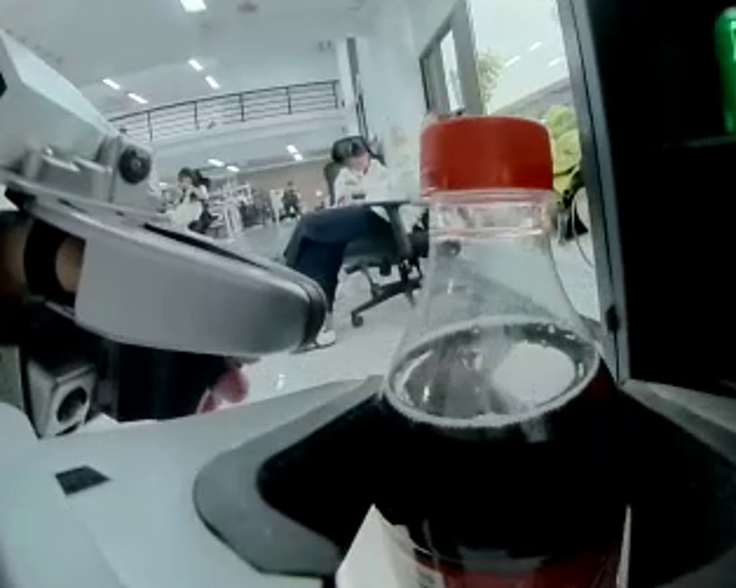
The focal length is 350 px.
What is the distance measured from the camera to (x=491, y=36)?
5.508ft

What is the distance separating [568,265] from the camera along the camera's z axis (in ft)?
3.692

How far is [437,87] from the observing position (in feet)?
8.883

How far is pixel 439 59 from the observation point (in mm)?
2522

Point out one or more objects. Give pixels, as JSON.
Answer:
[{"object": "soda bottle", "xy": [498, 525]}]

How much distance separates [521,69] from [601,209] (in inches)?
73.36

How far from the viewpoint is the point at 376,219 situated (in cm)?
171.6

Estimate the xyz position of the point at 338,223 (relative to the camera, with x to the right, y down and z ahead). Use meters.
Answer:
(-0.143, -0.323, 1.696)

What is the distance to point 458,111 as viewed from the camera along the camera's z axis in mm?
2384

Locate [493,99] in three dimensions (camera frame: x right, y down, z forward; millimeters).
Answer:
(740, -1231, 1920)

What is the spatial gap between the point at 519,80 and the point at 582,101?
1.863m

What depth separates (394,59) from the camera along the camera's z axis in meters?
2.815

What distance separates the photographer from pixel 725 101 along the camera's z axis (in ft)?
0.549

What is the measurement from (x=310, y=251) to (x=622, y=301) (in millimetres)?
1576

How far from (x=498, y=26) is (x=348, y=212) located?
139.5cm
